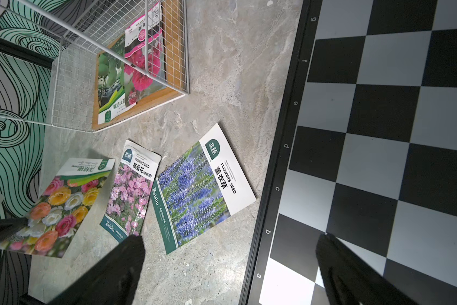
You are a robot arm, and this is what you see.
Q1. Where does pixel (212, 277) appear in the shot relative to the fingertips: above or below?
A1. below

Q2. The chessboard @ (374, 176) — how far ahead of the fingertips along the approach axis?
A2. 0.054 metres

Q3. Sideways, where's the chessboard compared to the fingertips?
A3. right by 0.115 metres

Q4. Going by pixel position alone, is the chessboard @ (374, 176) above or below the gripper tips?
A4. above

